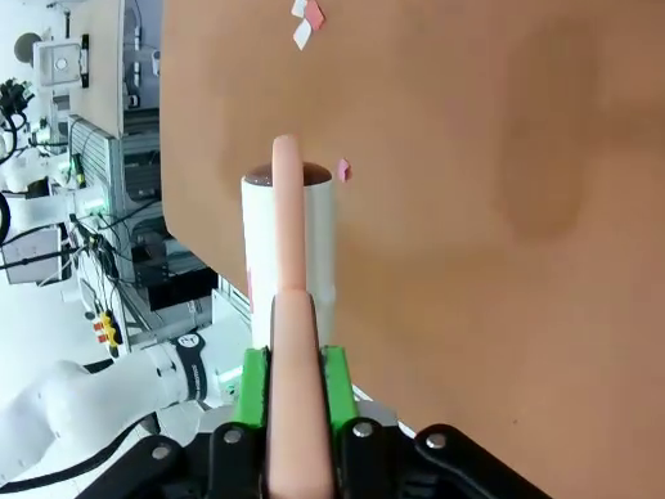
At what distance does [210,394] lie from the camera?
0.750m

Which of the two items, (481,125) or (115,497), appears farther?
(481,125)

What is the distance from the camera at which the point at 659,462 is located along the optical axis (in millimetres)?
229

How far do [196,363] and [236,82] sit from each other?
0.451 metres

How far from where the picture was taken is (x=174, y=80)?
711mm

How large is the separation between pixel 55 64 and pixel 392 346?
2037 mm

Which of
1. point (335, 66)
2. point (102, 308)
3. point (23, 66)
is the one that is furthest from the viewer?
point (23, 66)

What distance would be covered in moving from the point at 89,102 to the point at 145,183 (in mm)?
533

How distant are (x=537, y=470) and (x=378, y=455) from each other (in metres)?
0.284

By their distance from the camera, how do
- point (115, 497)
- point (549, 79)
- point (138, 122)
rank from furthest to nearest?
1. point (138, 122)
2. point (549, 79)
3. point (115, 497)

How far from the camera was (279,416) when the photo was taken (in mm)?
114

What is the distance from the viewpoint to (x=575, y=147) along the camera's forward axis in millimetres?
261

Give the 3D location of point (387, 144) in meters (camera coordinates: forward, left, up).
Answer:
(0.387, -0.047, 0.088)

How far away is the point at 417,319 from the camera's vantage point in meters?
0.393

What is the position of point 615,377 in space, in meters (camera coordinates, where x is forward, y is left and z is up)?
(0.256, -0.184, -0.080)

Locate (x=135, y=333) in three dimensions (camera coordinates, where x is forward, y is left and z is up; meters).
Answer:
(1.981, 0.894, -0.380)

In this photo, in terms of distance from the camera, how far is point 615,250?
0.250 m

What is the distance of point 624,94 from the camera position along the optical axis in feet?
0.748

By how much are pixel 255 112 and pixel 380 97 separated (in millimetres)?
207

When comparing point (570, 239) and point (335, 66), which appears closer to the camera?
point (570, 239)

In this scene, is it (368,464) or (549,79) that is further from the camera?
(549,79)

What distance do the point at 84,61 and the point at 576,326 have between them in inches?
86.36

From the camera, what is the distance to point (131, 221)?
1.694 metres
